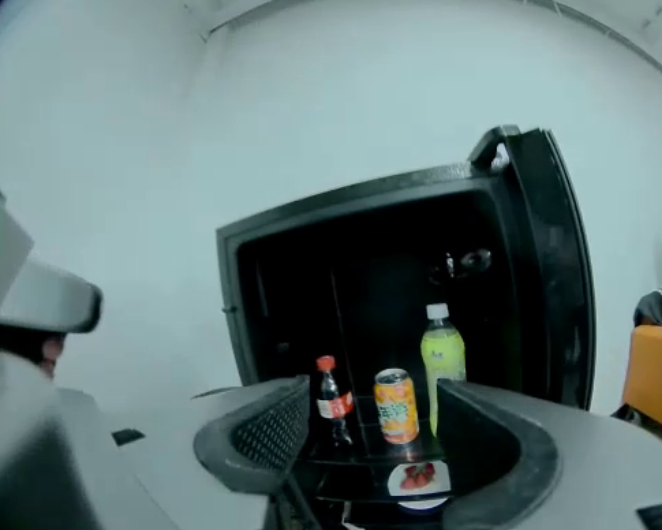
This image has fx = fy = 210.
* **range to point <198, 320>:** 75 cm
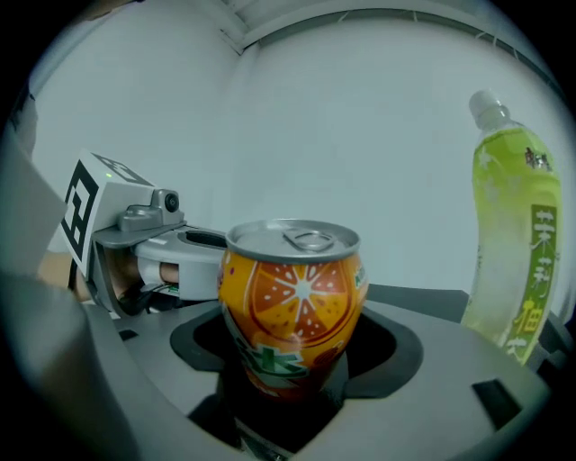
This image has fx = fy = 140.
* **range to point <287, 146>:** 47 cm
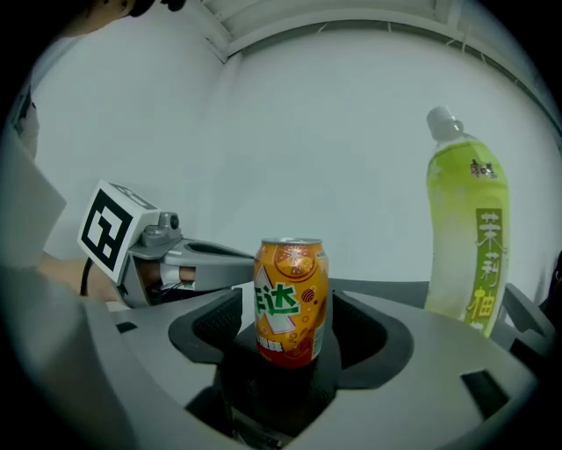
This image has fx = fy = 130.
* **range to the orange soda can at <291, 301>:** 8 cm
